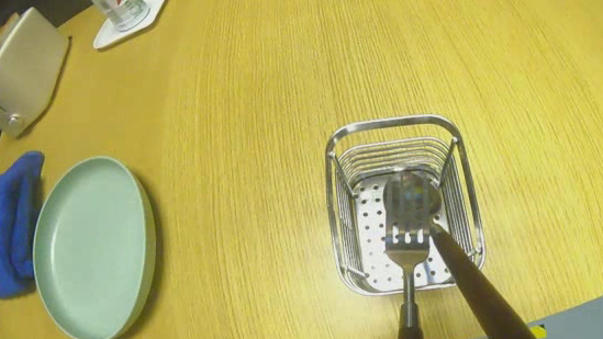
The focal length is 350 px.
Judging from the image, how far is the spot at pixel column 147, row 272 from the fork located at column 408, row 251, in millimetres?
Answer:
Around 235 mm
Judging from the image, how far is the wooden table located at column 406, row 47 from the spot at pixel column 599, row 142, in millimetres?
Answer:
Around 214 mm
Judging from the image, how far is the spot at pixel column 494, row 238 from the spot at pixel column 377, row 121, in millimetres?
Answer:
Around 140 mm
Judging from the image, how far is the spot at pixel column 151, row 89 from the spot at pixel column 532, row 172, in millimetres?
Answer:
Around 436 mm
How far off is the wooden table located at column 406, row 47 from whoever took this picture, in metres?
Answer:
Around 0.327 m
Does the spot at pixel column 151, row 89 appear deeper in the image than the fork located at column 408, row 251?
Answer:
Yes
